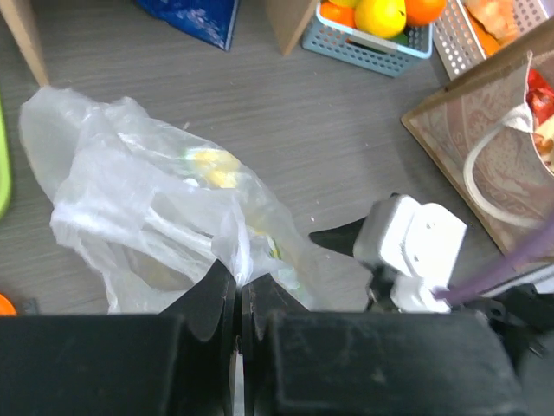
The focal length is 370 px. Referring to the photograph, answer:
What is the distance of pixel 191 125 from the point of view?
56.3cm

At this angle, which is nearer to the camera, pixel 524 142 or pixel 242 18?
pixel 524 142

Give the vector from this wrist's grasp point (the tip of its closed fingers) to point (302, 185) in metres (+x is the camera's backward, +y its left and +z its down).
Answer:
(-0.451, -0.055, -0.054)

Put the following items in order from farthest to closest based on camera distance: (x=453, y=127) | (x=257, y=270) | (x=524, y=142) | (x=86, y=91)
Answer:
(x=453, y=127) → (x=86, y=91) → (x=524, y=142) → (x=257, y=270)

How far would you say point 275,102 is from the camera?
24.45 inches

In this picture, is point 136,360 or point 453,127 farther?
point 453,127

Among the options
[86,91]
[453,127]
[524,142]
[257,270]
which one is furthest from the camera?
[453,127]

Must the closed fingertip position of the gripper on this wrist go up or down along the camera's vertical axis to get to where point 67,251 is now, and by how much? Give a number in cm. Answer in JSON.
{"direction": "down", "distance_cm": 3.8}

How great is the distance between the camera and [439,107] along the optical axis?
0.624 metres

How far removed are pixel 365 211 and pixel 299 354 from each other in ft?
2.004

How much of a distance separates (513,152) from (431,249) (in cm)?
37.6

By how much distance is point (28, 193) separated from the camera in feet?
1.521

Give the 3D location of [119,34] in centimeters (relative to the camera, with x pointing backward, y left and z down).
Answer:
(-55.9, 24.4, -27.0)

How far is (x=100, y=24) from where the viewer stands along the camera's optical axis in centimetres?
55.3

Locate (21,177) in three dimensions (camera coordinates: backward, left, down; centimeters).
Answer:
(-46.5, 33.9, -4.1)

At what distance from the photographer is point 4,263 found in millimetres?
436

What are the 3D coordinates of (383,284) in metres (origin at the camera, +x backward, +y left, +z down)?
(-0.198, -0.054, 0.040)

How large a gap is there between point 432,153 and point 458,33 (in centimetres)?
23.2

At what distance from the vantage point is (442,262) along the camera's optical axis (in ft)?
0.662

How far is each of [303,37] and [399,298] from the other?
0.572 metres

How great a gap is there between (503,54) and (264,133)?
373mm

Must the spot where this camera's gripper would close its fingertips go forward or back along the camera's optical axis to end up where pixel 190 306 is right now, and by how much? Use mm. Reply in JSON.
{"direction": "back", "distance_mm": 63}

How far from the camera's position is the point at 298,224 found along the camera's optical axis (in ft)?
1.907

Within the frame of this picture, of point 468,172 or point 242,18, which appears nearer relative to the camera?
point 468,172

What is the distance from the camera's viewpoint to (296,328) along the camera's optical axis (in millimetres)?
34

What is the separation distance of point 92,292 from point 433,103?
1.961 ft

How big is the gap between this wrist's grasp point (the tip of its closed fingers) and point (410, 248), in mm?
94
